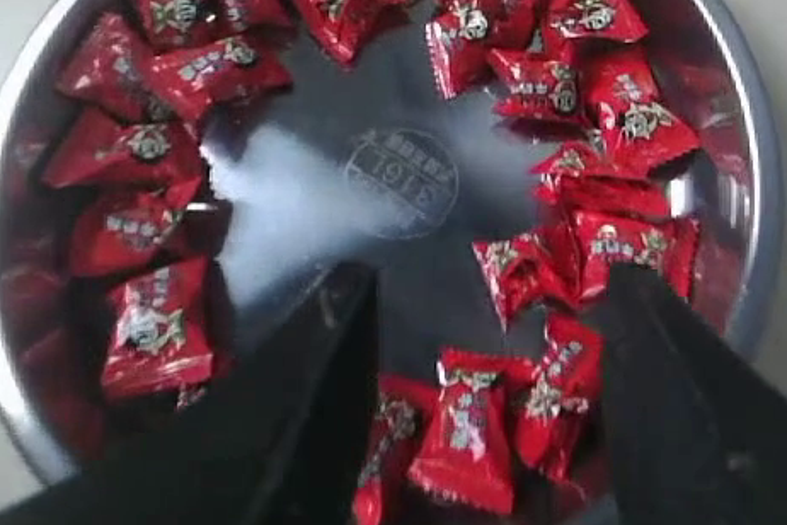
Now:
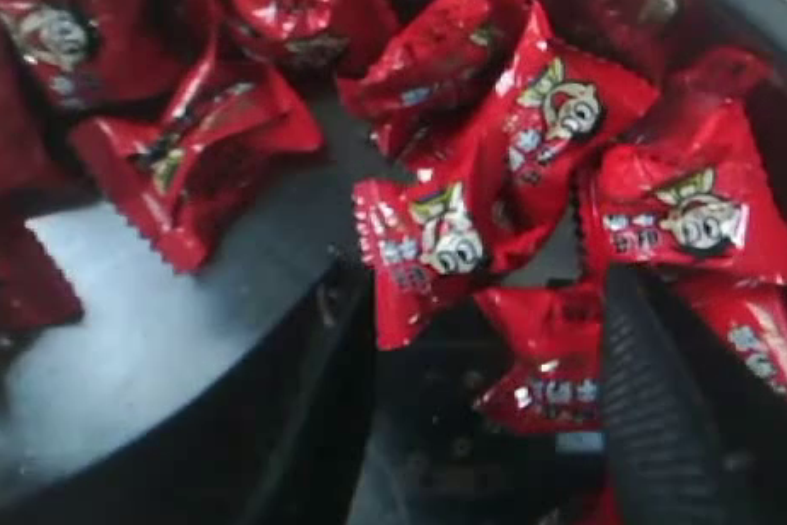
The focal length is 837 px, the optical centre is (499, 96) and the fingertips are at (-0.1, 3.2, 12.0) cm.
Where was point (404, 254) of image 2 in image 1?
[451, 36]
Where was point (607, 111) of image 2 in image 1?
out of view
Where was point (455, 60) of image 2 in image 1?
out of view
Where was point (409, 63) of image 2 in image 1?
out of view
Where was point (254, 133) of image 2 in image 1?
out of view
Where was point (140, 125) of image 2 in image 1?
out of view
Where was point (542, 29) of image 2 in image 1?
out of view
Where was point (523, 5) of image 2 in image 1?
out of view
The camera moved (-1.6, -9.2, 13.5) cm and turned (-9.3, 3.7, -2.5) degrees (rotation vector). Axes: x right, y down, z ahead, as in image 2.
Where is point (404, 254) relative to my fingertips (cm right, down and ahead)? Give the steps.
Same point in image 1: (451, 36)
Lens distortion: small
Without the rotation = (451, 36) rotated by (9.3, -3.7, 2.5) degrees = (400, -108)
Disparity in y = -108 - 254 = -362 px
Pixels from centre = -108 - 96 = -204 px
Depth = (focal length * move down - pixels from centre * move ahead) / disparity = (837 * (-9.2) - (-204) * 13.5) / (-362) = (-7700.4 - (-2754)) / (-362) = -4946.4 / (-362) = 13.7 cm
Right of the camera = (x - centre x) * depth / focal length = (404 - 499) * 13.7 / 837 = -1.6 cm
Down from the camera = (y - centre y) * depth / focal length = (254 - 96) * 13.7 / 837 = 2.6 cm
From the fingertips = (right, down, depth) - fingertips = (-1.6, 2.6, 13.7) - (-0.1, 3.2, 12.0) = (-1.5, -0.6, 1.7) cm
Between the fingers? no
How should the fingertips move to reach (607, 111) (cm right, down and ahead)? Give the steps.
Same point in image 1: out of view, so can't triangulate
Depth ≈ 14.8 cm
Right of the camera = (x - centre x) * depth / focal length = (607 - 499) * 14.8 / 837 = 1.9 cm
Down from the camera = (y - centre y) * depth / focal length = (111 - 96) * 14.8 / 837 = 0.3 cm
From the fingertips = (right, down, depth) - fingertips = (1.9, 0.3, 14.8) - (-0.1, 3.2, 12.0) = (2.0, -2.9, 2.8) cm
Between the fingers? no
